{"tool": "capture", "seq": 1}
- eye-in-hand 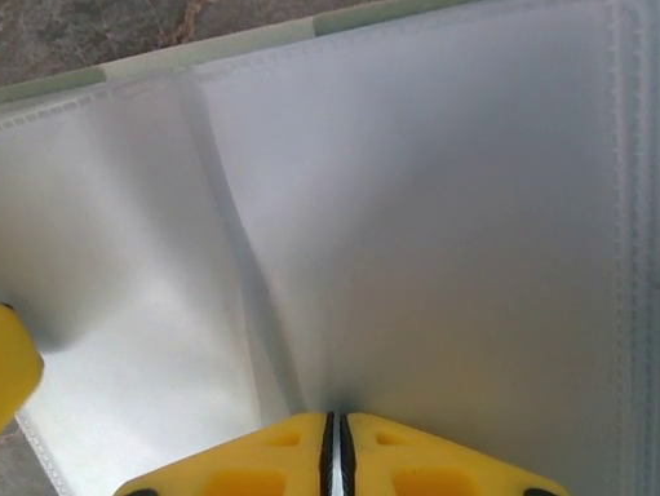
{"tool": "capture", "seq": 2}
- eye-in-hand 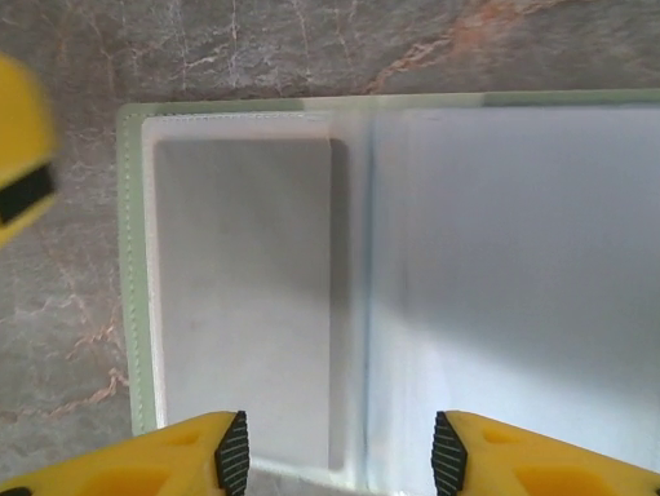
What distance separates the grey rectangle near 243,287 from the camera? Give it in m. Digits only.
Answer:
0.141
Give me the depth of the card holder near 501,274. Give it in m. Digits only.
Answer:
0.112
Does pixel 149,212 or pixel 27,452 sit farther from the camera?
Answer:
pixel 27,452
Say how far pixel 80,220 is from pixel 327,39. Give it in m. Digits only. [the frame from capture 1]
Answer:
0.057
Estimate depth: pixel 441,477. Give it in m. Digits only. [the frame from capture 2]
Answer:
0.089
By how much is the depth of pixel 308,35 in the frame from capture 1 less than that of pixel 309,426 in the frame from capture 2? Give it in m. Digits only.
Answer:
0.066
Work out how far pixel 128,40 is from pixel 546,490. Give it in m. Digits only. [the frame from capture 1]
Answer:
0.095
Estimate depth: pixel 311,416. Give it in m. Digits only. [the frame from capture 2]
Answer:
0.139
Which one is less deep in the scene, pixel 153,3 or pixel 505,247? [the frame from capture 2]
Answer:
pixel 505,247
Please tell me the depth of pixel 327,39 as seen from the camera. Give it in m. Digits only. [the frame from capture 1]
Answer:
0.069
